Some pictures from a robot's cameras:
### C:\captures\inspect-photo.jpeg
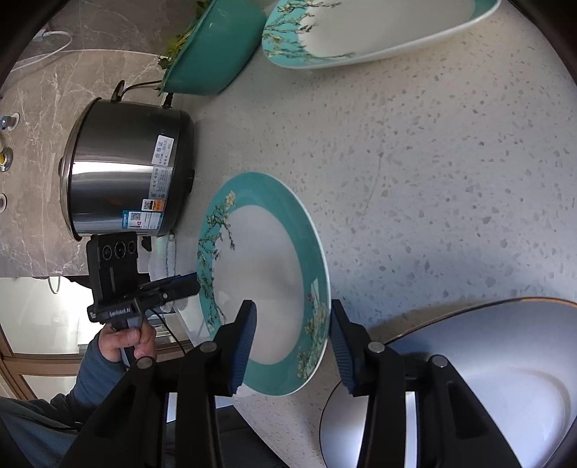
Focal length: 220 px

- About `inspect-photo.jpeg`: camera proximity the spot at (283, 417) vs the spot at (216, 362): spot at (216, 362)
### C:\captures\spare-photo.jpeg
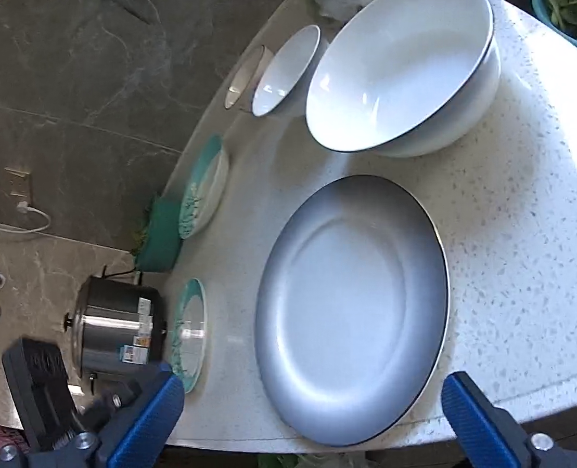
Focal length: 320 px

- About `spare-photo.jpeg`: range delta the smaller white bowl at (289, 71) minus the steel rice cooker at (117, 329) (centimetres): -22.1
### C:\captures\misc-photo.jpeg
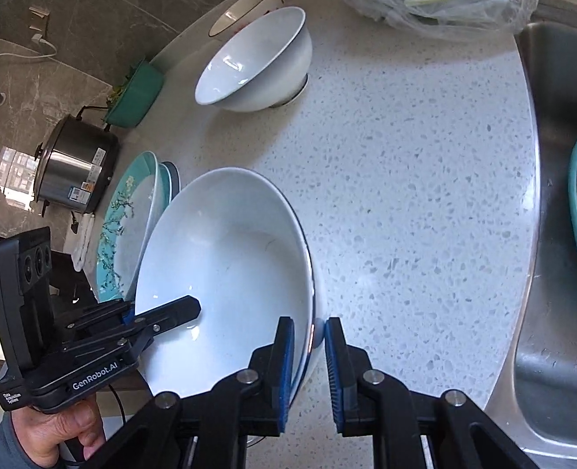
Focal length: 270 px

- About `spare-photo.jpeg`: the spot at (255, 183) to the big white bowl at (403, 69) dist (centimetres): 22.8
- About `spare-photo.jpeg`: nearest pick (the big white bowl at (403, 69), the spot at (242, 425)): big white bowl at (403, 69)
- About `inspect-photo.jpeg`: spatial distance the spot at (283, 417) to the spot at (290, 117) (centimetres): 23.7
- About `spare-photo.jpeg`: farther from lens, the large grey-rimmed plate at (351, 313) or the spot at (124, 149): spot at (124, 149)
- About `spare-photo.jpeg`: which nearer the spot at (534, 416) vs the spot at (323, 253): spot at (534, 416)
